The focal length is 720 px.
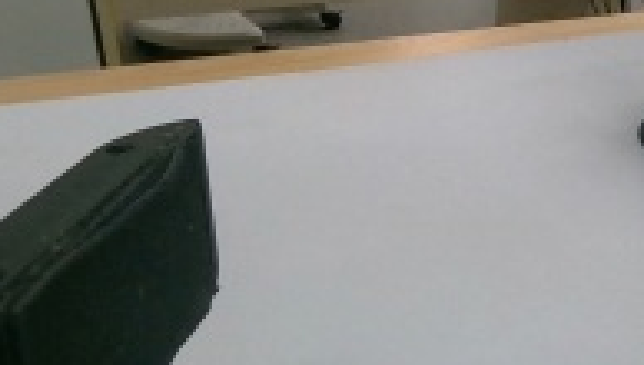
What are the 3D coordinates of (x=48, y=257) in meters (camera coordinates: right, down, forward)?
(-0.022, 0.006, 0.067)

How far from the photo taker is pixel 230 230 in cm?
33.6

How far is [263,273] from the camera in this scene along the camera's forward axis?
1.010ft

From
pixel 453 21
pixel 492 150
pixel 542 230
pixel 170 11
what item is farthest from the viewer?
pixel 453 21

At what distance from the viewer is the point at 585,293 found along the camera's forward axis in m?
0.280

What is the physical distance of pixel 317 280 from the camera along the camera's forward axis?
0.301 metres

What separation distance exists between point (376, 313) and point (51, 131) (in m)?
0.233

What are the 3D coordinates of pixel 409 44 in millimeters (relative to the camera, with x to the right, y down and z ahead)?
(72, -112, 579)

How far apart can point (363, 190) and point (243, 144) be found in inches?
3.16

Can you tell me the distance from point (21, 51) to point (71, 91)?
0.998m

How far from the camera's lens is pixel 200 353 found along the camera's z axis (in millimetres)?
272

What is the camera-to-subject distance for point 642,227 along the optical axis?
314 millimetres

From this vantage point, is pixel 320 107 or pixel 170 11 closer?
pixel 320 107

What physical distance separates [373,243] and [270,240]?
44 mm

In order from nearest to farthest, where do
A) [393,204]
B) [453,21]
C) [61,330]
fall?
[61,330] < [393,204] < [453,21]

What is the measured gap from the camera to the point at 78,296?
6.9 centimetres

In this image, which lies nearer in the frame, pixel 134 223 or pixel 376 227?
pixel 134 223

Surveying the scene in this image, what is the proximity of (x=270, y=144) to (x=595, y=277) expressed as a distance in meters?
0.189

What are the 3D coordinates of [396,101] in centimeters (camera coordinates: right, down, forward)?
(4.6, -5.0, 44.1)

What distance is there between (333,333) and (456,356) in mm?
46

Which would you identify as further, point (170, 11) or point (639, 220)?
point (170, 11)

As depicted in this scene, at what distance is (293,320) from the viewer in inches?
11.16

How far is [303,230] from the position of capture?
33.2cm
